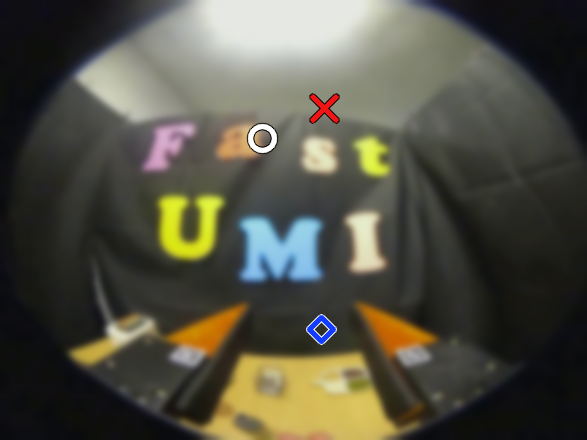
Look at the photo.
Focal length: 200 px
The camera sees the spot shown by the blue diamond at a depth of 71.6 cm.
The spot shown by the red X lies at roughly 143.2 cm from the camera.
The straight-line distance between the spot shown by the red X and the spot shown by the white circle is 90.1 cm.
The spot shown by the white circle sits 91.5 cm from the camera.
